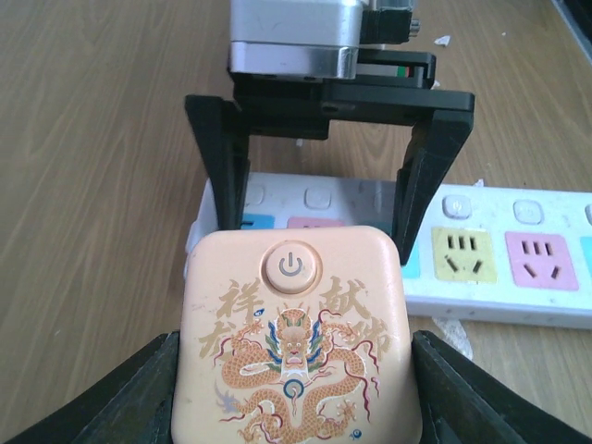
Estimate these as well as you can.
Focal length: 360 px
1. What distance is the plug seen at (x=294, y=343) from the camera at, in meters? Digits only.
0.083
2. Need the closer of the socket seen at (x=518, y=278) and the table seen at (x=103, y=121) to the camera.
socket
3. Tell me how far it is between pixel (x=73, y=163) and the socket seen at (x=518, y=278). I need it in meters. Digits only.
0.317
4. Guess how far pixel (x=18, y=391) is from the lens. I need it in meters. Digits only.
0.203
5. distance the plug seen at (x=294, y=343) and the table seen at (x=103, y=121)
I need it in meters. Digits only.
0.295
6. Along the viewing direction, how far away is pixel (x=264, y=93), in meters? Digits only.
0.184
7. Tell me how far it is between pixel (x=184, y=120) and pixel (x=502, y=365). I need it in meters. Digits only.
0.284
